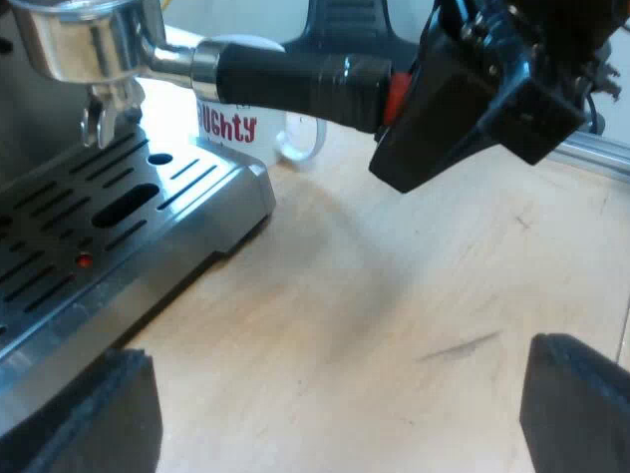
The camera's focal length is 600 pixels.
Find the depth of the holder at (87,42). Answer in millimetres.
274 mm
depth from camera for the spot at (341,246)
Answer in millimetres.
482 mm
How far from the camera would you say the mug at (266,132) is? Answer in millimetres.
533 mm
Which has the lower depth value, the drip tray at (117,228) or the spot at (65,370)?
The spot at (65,370)
